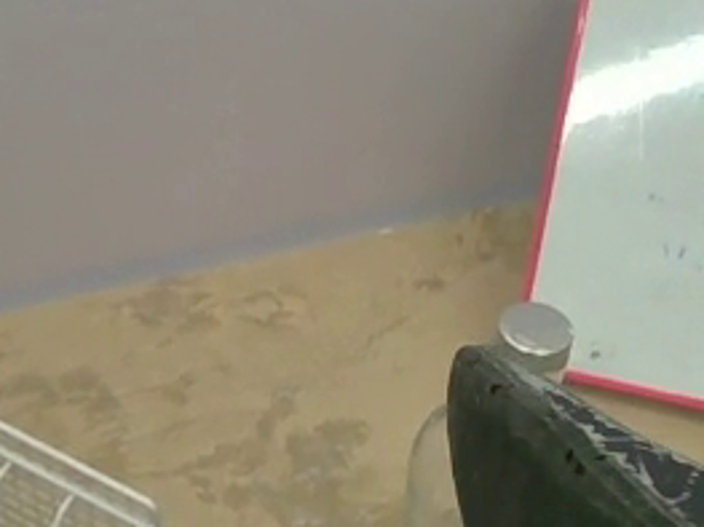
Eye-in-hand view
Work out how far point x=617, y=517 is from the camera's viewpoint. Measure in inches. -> It's roughly 3.8 in from the lens.
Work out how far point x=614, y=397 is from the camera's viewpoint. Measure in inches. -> It's roughly 32.2 in from the lens.
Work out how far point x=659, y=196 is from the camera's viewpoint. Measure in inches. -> It's roughly 31.3 in from the lens.
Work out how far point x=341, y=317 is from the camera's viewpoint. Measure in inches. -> It's roughly 34.0 in from the lens.
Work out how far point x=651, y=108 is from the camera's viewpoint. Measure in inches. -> It's roughly 31.2 in from the lens.
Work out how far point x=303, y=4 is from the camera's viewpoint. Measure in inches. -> It's roughly 30.9 in from the lens.
